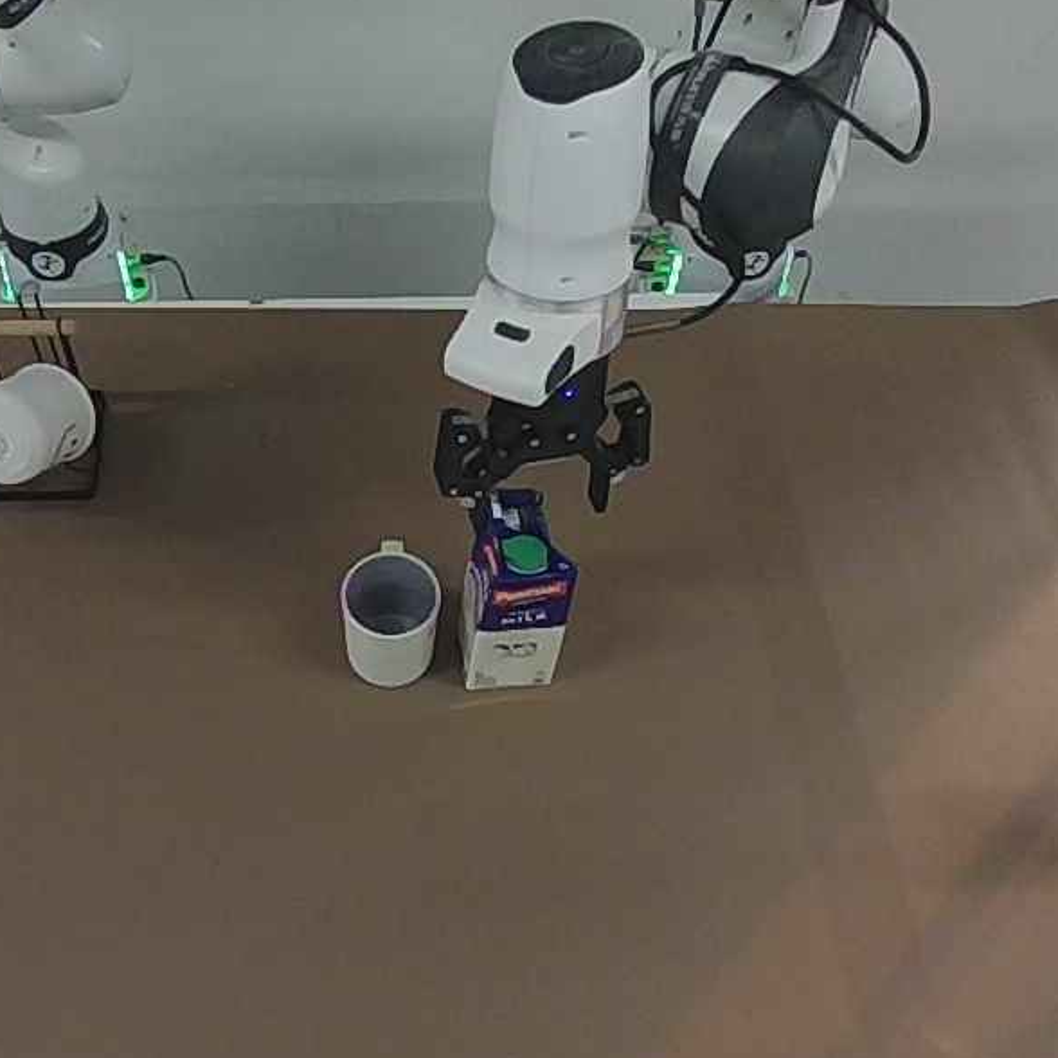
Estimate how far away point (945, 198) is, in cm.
193.0
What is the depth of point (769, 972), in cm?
83.9
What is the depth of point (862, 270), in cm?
205.2
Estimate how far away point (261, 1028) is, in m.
0.81
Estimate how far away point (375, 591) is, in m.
0.96
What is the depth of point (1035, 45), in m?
1.70
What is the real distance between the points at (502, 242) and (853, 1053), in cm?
63.2
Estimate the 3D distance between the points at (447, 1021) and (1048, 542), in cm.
73.6
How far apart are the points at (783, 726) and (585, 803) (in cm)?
19.2
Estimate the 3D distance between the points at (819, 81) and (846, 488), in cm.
58.3
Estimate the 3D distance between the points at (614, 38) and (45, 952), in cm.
73.9
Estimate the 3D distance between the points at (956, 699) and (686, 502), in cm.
29.8
